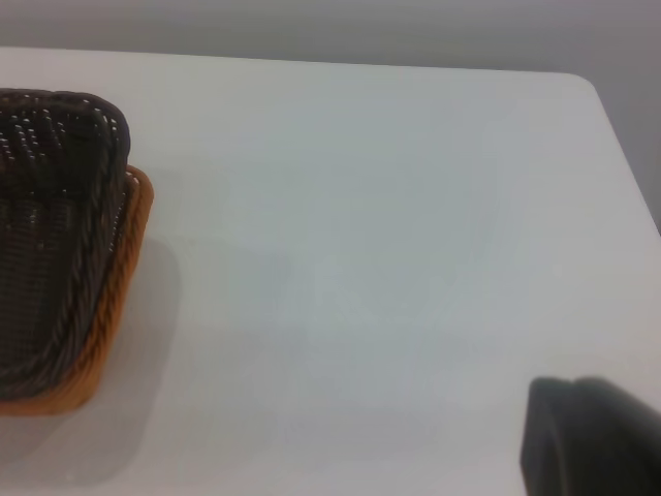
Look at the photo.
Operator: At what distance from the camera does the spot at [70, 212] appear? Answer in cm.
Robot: About 44.7 centimeters from the camera.
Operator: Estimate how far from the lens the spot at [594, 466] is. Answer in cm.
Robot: It's 9.2 centimeters away.
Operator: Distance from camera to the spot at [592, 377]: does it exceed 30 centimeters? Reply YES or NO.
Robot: YES
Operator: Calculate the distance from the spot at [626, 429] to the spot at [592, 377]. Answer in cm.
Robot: I'd say 32.9 centimeters.
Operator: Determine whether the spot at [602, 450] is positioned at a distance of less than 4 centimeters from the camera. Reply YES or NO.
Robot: NO
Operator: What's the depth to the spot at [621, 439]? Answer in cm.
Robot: Close to 9.9 centimeters.
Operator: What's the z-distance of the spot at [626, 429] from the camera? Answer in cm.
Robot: Depth: 10.2 centimeters.
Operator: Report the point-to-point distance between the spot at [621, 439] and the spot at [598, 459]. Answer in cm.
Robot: 0.8 centimeters or so.
